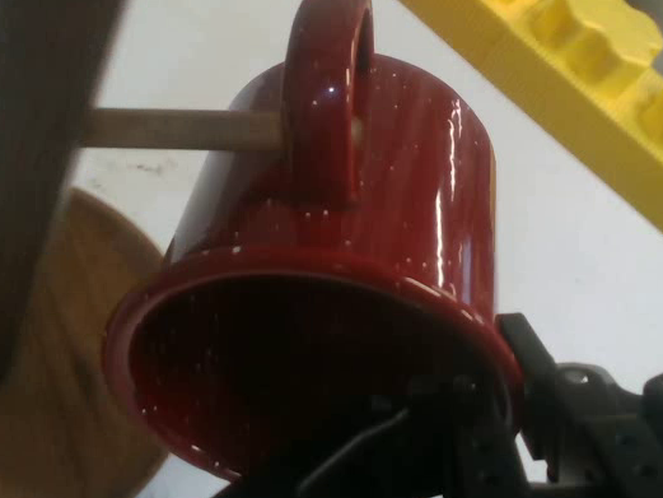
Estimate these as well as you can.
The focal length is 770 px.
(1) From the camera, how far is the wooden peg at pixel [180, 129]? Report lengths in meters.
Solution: 0.167
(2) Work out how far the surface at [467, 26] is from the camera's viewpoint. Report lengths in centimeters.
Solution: 81.3
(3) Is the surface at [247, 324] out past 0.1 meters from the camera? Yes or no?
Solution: Yes.
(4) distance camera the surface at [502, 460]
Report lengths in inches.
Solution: 4.2
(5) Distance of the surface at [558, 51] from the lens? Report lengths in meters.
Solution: 0.794
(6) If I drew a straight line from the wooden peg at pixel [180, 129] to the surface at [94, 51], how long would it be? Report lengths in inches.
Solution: 1.0
